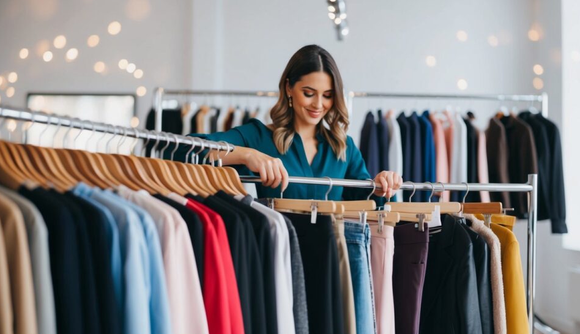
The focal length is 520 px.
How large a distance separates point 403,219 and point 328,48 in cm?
360

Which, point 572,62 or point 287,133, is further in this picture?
point 572,62

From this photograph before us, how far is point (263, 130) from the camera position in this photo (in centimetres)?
210

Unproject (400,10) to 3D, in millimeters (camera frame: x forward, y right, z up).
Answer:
(4909, 1049, 1490)

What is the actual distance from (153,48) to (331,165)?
3.43 m

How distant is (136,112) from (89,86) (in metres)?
0.53

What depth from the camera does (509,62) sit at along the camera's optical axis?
4.88 m

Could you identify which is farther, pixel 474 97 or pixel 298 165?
pixel 474 97

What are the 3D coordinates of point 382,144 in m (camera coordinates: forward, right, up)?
(3.46, 0.62, 0.15)

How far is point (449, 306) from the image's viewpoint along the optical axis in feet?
4.68

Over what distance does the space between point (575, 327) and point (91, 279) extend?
4265 millimetres

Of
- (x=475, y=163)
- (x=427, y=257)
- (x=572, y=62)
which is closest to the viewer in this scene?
(x=427, y=257)

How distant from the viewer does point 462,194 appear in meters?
3.42

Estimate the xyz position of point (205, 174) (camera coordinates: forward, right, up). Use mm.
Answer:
(1344, -219, -18)

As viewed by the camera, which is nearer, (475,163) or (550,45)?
(475,163)

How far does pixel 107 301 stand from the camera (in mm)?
862

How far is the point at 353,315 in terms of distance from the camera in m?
1.26

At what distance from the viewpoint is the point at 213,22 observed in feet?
15.8

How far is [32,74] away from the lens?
16.7 ft

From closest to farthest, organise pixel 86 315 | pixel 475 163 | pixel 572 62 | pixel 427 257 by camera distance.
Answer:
pixel 86 315 → pixel 427 257 → pixel 475 163 → pixel 572 62

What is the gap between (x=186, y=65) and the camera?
4.93 metres

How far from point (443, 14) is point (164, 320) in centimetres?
465

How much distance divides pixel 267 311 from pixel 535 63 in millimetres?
4574
